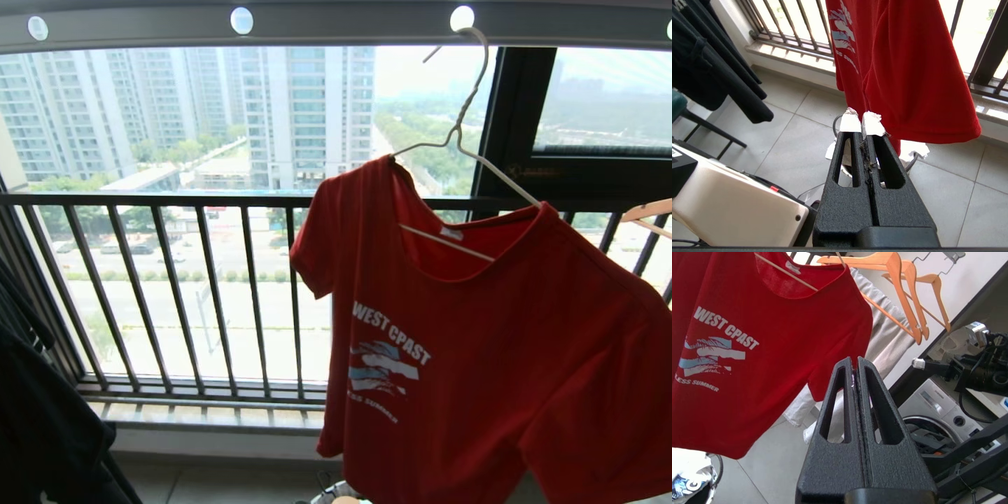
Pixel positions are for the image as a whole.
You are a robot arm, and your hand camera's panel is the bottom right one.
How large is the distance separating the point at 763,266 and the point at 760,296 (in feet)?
0.16

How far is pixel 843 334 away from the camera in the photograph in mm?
534

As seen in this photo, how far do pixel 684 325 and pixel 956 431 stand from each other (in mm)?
1473

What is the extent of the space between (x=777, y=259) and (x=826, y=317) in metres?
0.14

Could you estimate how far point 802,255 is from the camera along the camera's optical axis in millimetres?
1099

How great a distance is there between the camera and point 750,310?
459 mm

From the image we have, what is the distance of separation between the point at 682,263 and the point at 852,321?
30.9 centimetres

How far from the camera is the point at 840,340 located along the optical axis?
0.54 meters

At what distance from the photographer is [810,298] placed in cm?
48.0

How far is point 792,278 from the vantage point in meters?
0.46

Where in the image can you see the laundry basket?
(711, 469)

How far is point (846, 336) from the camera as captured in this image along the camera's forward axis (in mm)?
535

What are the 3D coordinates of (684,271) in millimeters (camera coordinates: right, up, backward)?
(-248, 170, -404)

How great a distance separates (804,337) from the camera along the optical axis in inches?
20.42

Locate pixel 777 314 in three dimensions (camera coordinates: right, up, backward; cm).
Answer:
(-11.5, 11.8, -47.8)
